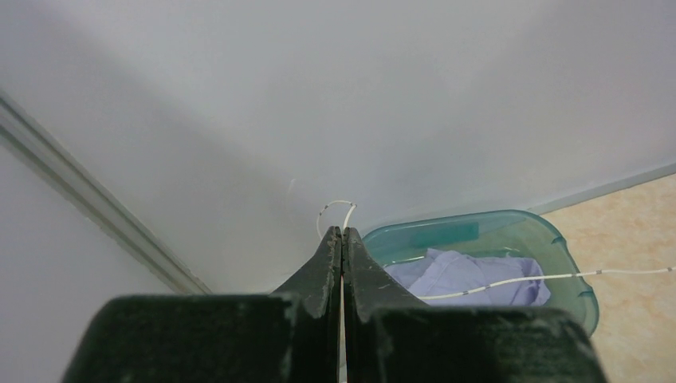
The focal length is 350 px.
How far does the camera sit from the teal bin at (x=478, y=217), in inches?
The depth is 25.4 inches.

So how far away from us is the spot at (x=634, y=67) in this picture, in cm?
Close to 54.6 centimeters.

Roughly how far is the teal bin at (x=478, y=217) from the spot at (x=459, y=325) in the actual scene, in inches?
25.7 inches

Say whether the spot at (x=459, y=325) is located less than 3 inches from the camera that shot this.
yes

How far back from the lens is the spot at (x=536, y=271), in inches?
About 22.1 inches.

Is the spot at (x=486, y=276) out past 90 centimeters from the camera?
no

